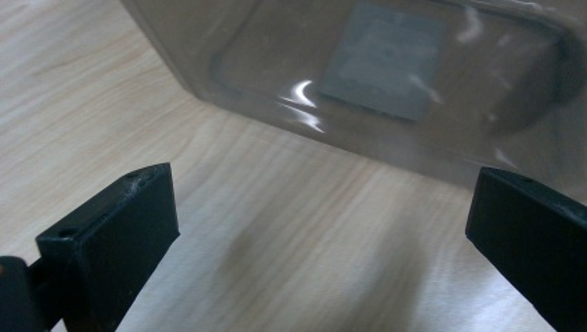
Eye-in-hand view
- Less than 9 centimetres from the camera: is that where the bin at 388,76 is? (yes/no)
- no
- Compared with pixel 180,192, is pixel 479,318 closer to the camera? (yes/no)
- yes
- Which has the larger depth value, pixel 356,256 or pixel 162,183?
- pixel 356,256
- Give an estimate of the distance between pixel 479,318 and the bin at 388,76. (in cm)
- about 11 centimetres
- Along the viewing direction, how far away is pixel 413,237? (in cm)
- about 12 centimetres
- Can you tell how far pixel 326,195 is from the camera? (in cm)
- about 13 centimetres
